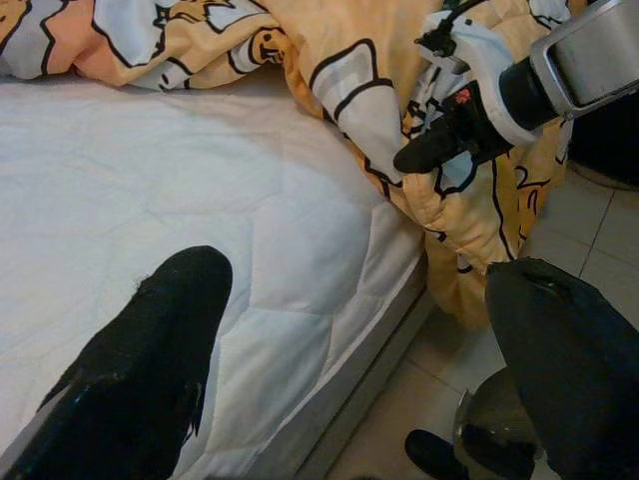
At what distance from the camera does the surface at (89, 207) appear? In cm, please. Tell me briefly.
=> I'd estimate 35.3 centimetres.
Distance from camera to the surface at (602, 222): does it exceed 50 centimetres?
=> yes
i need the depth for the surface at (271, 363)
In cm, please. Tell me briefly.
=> Looks like 31.7 centimetres.
